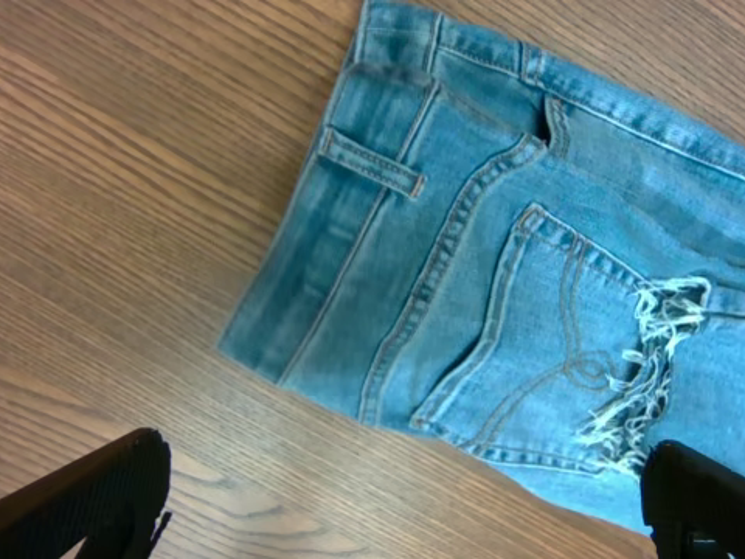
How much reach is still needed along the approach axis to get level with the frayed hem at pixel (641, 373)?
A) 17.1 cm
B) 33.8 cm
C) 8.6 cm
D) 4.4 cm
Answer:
A
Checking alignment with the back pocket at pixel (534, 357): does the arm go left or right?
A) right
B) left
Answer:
A
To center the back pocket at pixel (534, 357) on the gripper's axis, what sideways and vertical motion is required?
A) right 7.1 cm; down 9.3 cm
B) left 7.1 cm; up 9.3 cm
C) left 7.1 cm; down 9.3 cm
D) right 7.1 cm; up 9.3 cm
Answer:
A
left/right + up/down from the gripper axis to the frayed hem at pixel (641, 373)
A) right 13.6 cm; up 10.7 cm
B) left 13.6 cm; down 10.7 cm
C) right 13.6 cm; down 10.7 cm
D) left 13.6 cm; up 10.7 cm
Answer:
C
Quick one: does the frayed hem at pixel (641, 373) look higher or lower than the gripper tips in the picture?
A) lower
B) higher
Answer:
B
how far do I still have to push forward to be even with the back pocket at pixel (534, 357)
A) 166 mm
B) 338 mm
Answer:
A
